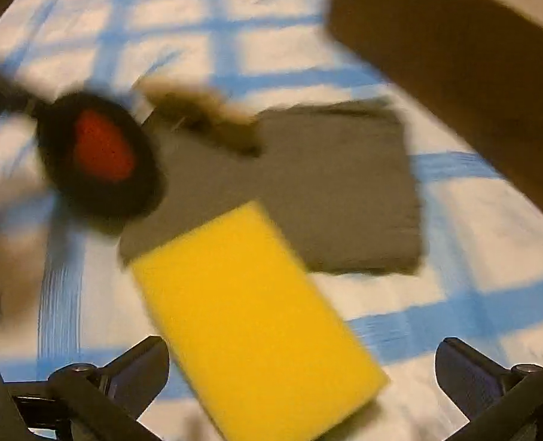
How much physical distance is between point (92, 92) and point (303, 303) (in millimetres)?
168

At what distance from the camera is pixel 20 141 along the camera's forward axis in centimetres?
31.1

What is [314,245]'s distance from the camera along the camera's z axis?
9.64 inches

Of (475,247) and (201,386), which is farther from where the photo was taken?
(475,247)

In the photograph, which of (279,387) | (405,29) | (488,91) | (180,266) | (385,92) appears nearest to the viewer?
(279,387)

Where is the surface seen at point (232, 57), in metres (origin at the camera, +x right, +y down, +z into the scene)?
(-0.037, -0.148, 0.388)

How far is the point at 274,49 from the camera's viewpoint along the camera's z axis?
15.78 inches

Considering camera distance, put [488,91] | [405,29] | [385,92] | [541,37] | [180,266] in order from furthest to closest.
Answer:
[385,92], [405,29], [488,91], [541,37], [180,266]

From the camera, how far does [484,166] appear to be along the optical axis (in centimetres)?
30.3

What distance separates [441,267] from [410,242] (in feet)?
0.087

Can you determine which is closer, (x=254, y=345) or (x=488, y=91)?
(x=254, y=345)

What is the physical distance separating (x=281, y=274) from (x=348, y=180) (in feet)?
0.336

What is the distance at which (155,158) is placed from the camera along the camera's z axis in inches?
10.28

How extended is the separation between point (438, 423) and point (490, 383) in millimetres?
115

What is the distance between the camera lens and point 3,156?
300 mm

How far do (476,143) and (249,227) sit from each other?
20.1 centimetres

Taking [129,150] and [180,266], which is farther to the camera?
[129,150]

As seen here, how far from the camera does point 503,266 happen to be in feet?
0.807

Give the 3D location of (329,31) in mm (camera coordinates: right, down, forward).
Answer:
(54, -183, 404)

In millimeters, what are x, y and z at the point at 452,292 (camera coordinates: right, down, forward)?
(101, 40, 234)

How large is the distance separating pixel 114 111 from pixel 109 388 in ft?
0.605

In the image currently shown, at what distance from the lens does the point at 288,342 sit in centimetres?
17.6

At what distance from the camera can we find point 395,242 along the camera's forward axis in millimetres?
241
